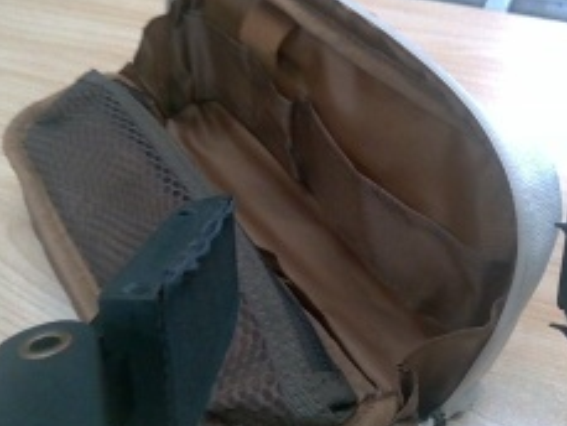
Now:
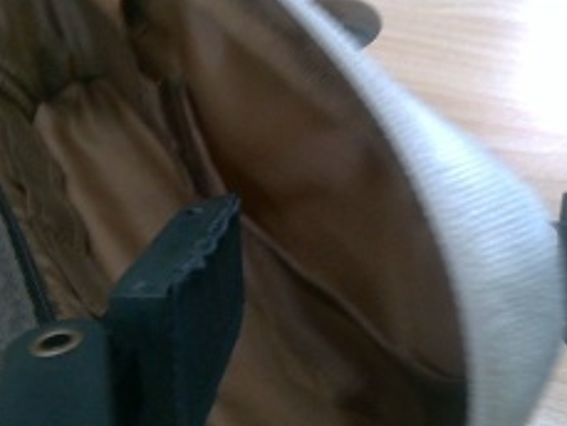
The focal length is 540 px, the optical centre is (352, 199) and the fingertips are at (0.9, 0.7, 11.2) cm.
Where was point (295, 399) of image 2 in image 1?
[380, 316]
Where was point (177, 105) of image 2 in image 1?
[300, 116]
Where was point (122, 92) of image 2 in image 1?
[231, 110]
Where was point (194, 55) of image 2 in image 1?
[326, 82]
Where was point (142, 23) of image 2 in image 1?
[284, 61]
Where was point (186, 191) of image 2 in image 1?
[288, 180]
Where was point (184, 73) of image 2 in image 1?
[311, 94]
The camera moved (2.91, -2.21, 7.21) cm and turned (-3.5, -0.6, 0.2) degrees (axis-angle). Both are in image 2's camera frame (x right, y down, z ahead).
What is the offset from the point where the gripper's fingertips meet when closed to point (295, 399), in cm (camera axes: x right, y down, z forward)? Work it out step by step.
Match in image 1: (380, 316)
Lens distortion: small
Corrected for the turn = (380, 316) rotated by (3.5, 0.6, -0.2) degrees = (386, 282)
Shift in y = 282 − 399 = -117 px
Pixels from centre = 282 − 199 = 83 px
Depth = (focal length × move down − pixels from centre × move ahead) / shift = (540 × (-2.21) − 83 × 7.21) / (-117) = (-1193.4 − 598.43) / (-117) = -1791.83 / (-117) = 15.3 cm
Right of the camera = (x − centre x) × depth / focal length = (295 − 352) × 15.3 / 540 = -1.6 cm
Down from the camera = (y − centre y) × depth / focal length = (399 − 199) × 15.3 / 540 = 5.7 cm
Offset = (right, down, depth) − fingertips = (-1.6, 5.7, 15.3) − (0.9, 0.7, 11.2) = (-2.5, 5.0, 4.1) cm
Between the fingers? no
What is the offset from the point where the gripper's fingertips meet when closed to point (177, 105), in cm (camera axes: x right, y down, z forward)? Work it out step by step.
Match in image 1: (300, 116)
Lens distortion: small
Corrected for the turn = (300, 116) rotated by (3.5, 0.6, -0.2) degrees = (305, 82)
Shift in x = 305 − 177 = 128 px
Pixels from centre = 305 − 352 = -47 px
Depth = (focal length × move right − pixels from centre × move ahead) / shift = (540 × 2.91 − (-47) × 7.21) / 128 = (1571.4 − (-338.87)) / 128 = 1910.27 / 128 = 14.9 cm
Right of the camera = (x − centre x) × depth / focal length = (177 − 352) × 14.9 / 540 = -4.8 cm
Down from the camera = (y − centre y) × depth / focal length = (105 − 199) × 14.9 / 540 = -2.6 cm
Offset = (right, down, depth) − fingertips = (-4.8, -2.6, 14.9) − (0.9, 0.7, 11.2) = (-5.7, -3.3, 3.7) cm
Between the fingers? no
